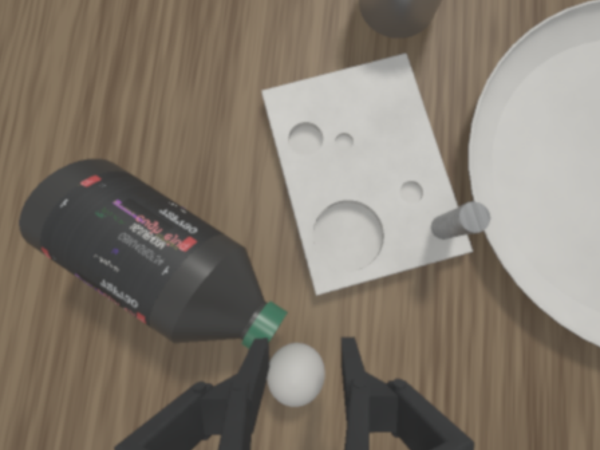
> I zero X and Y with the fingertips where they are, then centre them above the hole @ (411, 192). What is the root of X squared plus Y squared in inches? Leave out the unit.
4.7
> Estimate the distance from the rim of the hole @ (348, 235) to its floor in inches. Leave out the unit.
0.3
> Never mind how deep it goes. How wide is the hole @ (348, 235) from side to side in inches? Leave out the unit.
2.0
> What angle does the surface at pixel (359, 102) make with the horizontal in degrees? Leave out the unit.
0
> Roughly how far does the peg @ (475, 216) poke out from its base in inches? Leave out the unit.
1.8
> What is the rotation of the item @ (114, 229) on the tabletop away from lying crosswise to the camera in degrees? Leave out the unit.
33
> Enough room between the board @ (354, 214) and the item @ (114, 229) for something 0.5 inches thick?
yes
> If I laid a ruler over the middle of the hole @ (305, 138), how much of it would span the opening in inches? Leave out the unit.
1.0
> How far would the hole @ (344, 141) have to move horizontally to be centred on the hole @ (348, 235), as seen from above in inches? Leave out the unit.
2.7
